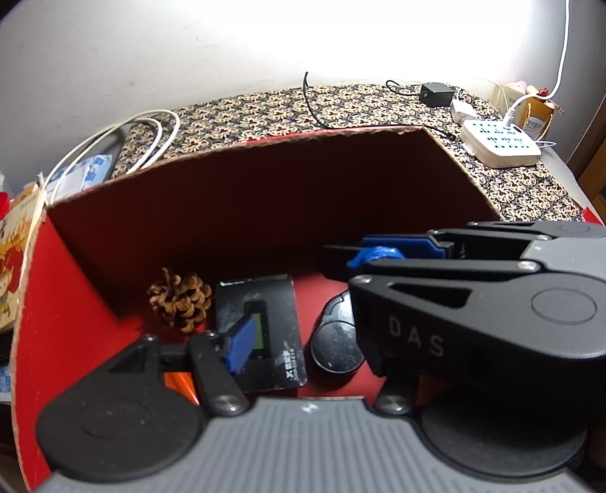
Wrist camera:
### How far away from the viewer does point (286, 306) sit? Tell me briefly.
Somewhere near 8.2 inches.

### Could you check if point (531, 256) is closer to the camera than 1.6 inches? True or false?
false

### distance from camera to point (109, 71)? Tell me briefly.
About 12.2 inches from the camera.

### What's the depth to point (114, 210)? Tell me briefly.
I'd say 6.0 inches.

